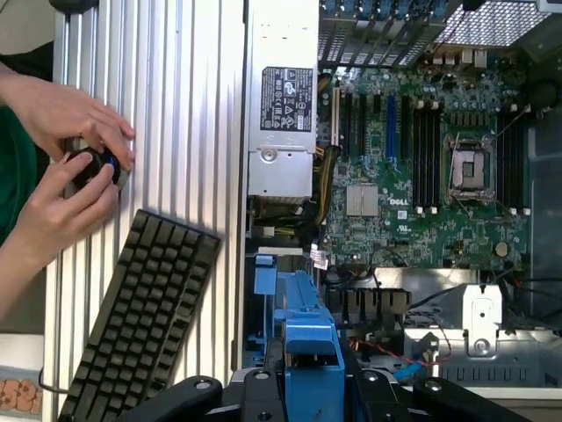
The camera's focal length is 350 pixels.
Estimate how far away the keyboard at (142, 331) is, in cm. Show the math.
Actual span: about 11.8 cm
Endpoints: (98, 314), (180, 346)
Apparent span = sqrt((180 - 98)^2 + (346 - 314)^2) = 88 px
Distance from the camera = focal length * actual span / apparent span = 350 * 11.8 / 88 = 46.9 cm
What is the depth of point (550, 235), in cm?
46.1
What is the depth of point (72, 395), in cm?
45.4
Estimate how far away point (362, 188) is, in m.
0.483
